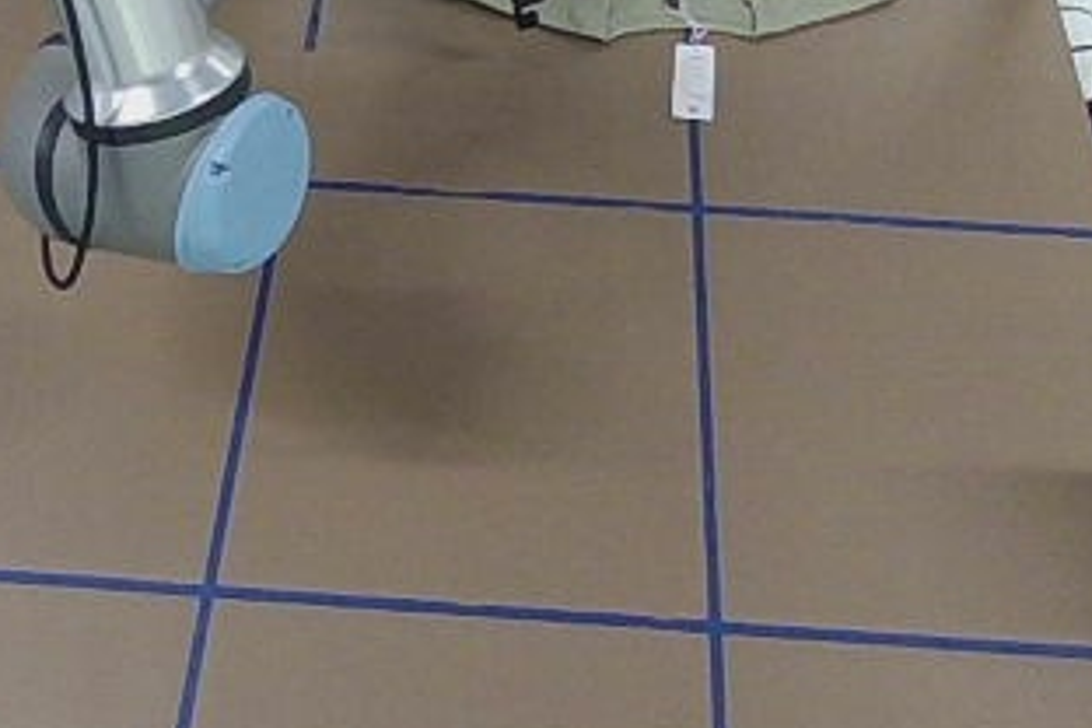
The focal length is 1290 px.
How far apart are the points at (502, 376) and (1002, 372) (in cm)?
43.8
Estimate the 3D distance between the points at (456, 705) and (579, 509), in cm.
18.6
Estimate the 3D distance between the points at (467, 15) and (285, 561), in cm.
61.9
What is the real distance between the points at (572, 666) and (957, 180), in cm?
61.7
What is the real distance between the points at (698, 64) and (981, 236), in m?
0.325
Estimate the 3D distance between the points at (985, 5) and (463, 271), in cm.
66.0
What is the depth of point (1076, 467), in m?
1.084
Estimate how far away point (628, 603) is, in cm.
101.6
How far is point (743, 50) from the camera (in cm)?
135.5
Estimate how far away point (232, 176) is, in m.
0.783
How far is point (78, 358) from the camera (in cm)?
114.0
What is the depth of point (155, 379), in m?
1.127
